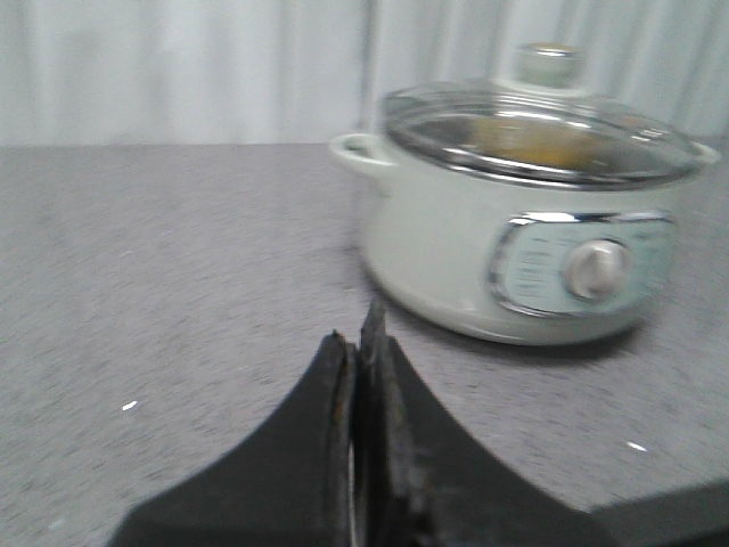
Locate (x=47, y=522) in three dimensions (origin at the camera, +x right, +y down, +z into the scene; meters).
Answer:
(-0.155, 0.133, 0.273)

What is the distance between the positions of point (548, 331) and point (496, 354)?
4.5cm

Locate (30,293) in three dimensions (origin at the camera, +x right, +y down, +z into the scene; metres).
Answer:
(-0.266, 0.036, 0.448)

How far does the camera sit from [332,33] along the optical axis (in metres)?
0.755

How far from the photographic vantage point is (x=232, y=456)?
7.2cm

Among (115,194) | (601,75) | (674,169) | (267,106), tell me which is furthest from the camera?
(601,75)

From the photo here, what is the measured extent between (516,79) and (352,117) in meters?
0.429

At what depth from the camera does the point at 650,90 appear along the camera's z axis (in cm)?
90.3

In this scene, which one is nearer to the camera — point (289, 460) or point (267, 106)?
point (289, 460)

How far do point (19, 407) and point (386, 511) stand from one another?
0.344 meters

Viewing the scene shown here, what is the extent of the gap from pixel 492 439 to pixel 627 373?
0.125 metres

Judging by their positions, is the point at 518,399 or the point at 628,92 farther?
the point at 628,92

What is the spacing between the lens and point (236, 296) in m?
0.456

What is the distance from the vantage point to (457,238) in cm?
36.7

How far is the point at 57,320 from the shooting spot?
41.7 centimetres

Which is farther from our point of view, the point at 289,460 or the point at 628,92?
the point at 628,92

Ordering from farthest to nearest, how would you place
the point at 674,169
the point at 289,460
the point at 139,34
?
the point at 139,34 > the point at 674,169 > the point at 289,460

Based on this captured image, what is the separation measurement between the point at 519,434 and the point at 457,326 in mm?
86

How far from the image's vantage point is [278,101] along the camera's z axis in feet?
2.587

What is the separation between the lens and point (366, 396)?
112 mm

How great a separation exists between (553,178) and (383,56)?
512 millimetres

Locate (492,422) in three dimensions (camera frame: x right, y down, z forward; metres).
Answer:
(0.078, 0.107, 0.345)

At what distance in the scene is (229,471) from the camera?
0.067m
